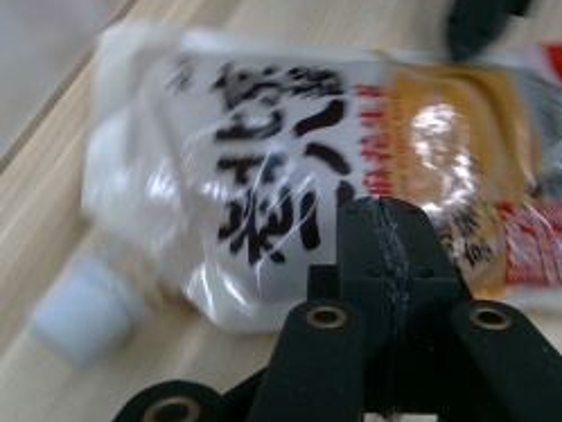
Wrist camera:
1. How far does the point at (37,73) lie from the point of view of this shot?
13.6 cm
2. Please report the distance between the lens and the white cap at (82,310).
13.1 cm
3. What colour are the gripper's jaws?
The gripper's jaws are black.
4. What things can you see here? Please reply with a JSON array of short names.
["pouch with printed characters", "bottle-style cap", "robot gripper", "wooden surface"]
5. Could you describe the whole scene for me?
A shiny, mostly white plastic pouch with large black East Asian characters and a picture in yellow-orange tones lies on a light wood-grain surface. It has a pale screw-style cap at one end. A dark gripper reaches in from the bottom of the view, in front of the pouch.
